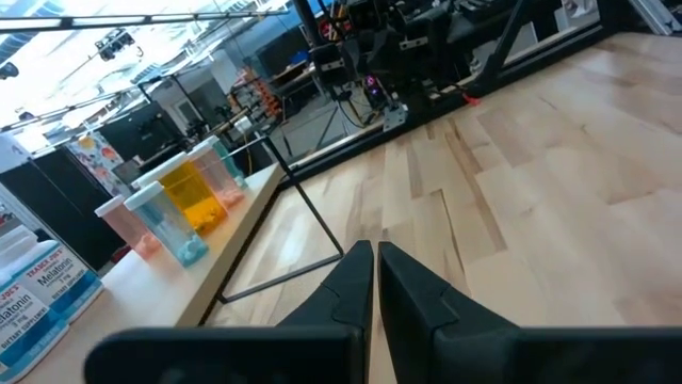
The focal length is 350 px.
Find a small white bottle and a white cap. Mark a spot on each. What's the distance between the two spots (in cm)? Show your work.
Small white bottle: pixel (46, 268), depth ≈ 28.6 cm
White cap: pixel (152, 190), depth ≈ 26.6 cm
Gap across the image ≈ 12.0 cm
Depth gap = 28.6 − 26.6 = 2.0 cm
Distance = √(gap across the image² + depth gap²) = √(12.0² + 2.0²) = 12.2 cm
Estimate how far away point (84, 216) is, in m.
4.087
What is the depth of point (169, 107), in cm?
374.2
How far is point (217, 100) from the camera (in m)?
3.829
